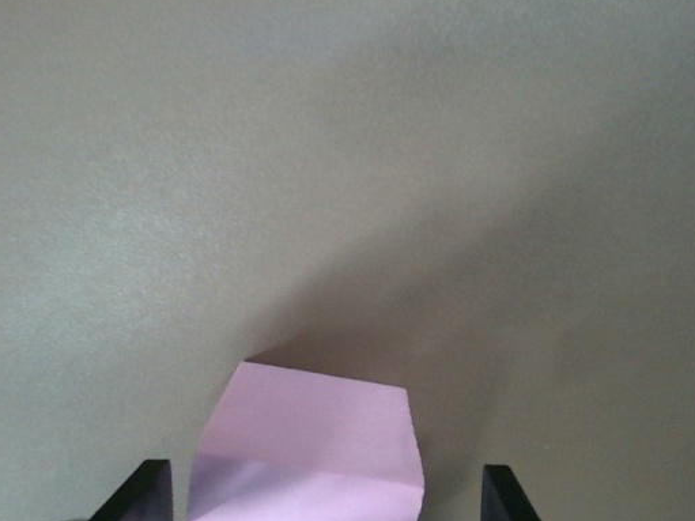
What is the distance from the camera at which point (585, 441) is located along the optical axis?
195 millimetres

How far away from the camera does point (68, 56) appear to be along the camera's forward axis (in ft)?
0.564

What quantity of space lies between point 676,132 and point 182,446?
20.7 cm

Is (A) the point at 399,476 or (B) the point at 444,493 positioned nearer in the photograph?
(A) the point at 399,476

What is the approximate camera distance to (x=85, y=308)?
0.190 meters

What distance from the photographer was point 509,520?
11.8cm

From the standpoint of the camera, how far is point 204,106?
0.174 metres

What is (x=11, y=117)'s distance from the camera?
0.176 m

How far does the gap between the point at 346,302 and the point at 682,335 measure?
0.122 metres

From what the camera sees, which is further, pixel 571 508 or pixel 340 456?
pixel 571 508

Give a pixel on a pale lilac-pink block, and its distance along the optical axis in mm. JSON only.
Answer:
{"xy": [310, 503], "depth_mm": 135}

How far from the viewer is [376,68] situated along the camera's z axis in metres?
0.170

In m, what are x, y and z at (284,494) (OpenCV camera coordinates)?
(-0.016, 0.061, 0.135)

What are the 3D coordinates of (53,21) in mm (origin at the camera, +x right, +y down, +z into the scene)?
(-91, -74, 170)

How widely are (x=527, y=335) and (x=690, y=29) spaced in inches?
4.32

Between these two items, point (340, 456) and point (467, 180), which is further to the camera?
point (467, 180)

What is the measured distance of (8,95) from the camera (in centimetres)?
17.5
